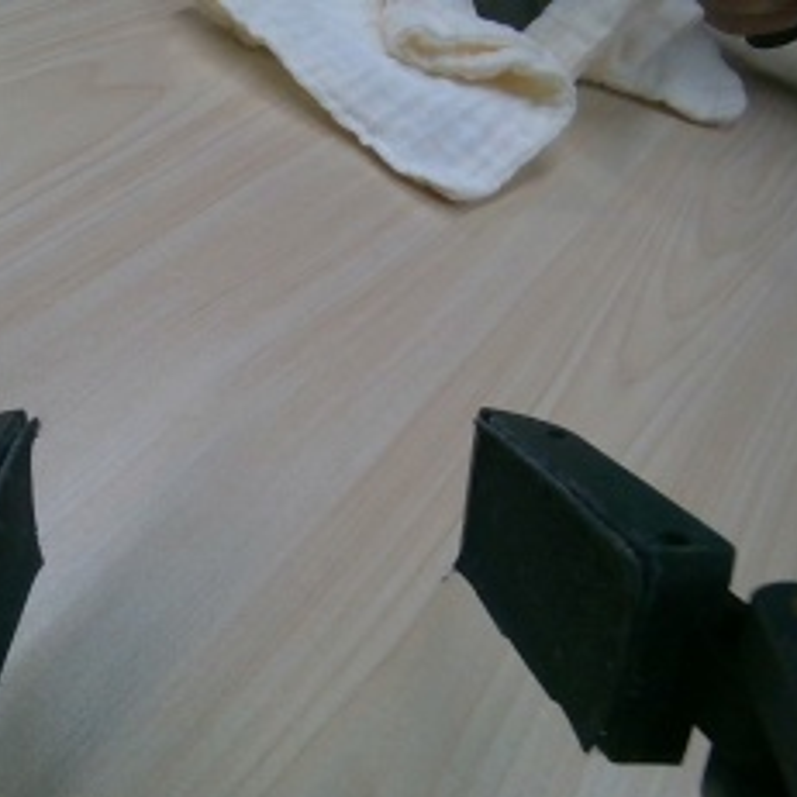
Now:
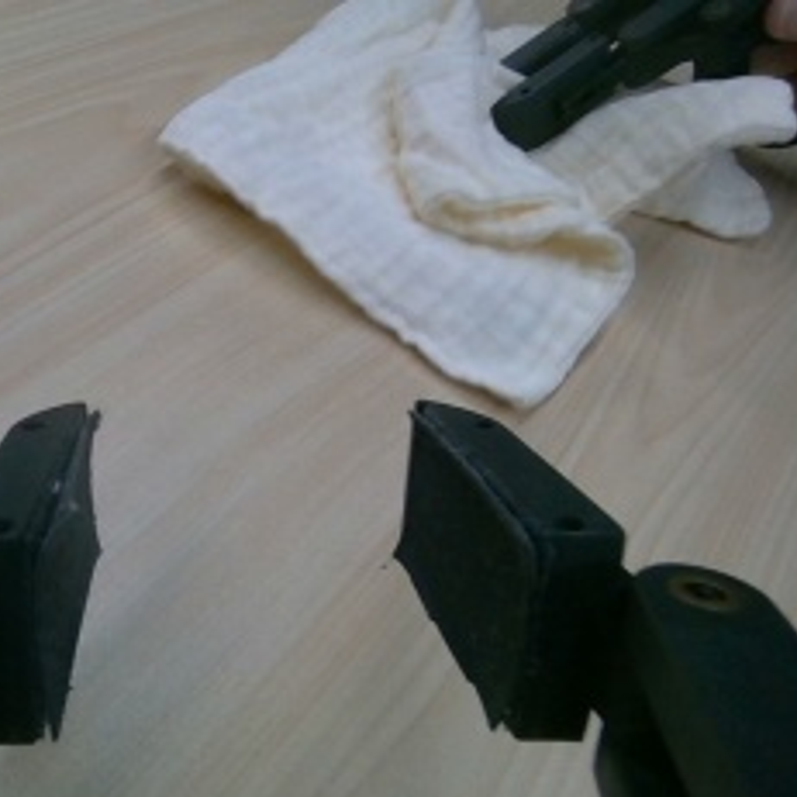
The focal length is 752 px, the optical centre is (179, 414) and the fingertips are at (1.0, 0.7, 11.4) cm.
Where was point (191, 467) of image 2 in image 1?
[163, 415]
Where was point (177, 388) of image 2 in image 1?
[149, 337]
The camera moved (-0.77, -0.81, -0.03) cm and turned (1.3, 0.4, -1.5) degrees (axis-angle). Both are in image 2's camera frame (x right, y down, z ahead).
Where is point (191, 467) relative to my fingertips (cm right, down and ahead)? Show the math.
Match in image 1: (163, 415)
Lens distortion: small
Without the rotation = (163, 415) rotated by (-1.3, -0.4, 1.5) degrees = (157, 432)
Disparity in y = 432 - 467 = -35 px
Pixels from centre = 432 - 414 = 18 px
Depth = (focal length * move down - pixels from centre * move ahead) / disparity = (752 * (-0.81) - 18 * (-0.03)) / (-35) = (-609.12 - (-0.54)) / (-35) = -608.58 / (-35) = 17.4 cm
Right of the camera = (x - centre x) * depth / focal length = (191 - 179) * 17.4 / 752 = 0.3 cm
Down from the camera = (y - centre y) * depth / focal length = (467 - 414) * 17.4 / 752 = 1.2 cm
Offset = (right, down, depth) - fingertips = (0.3, 1.2, 17.4) - (1.0, 0.7, 11.4) = (-0.7, 0.5, 6.0) cm
If I closed now, would that point be between the fingertips? no
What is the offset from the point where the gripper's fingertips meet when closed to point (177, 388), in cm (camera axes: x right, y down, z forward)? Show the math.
Match in image 1: (149, 337)
Lens distortion: small
Without the rotation = (149, 337) rotated by (-1.3, -0.4, 1.5) degrees = (146, 353)
Disparity in y = 353 - 388 = -35 px
Pixels from centre = 353 - 414 = -61 px
Depth = (focal length * move down - pixels from centre * move ahead) / disparity = (752 * (-0.81) - (-61) * (-0.03)) / (-35) = (-609.12 - 1.83) / (-35) = -610.95 / (-35) = 17.5 cm
Right of the camera = (x - centre x) * depth / focal length = (177 - 179) * 17.5 / 752 = 0.0 cm
Down from the camera = (y - centre y) * depth / focal length = (388 - 414) * 17.5 / 752 = -0.6 cm
Offset = (right, down, depth) - fingertips = (0.0, -0.6, 17.5) - (1.0, 0.7, 11.4) = (-1.0, -1.3, 6.1) cm
If I closed now, would that point be between the fingertips? no
